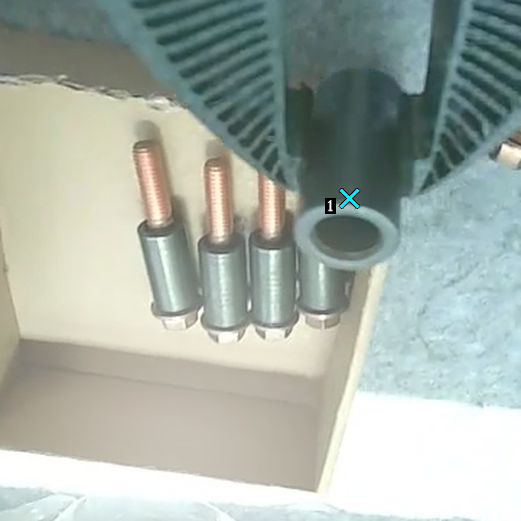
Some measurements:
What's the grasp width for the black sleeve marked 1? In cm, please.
About 1.7 centimeters, judging by the image.
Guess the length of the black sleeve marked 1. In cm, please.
Somewhere around 3.7 centimeters.
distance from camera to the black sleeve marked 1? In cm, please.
Somewhere near 10.4 centimeters.
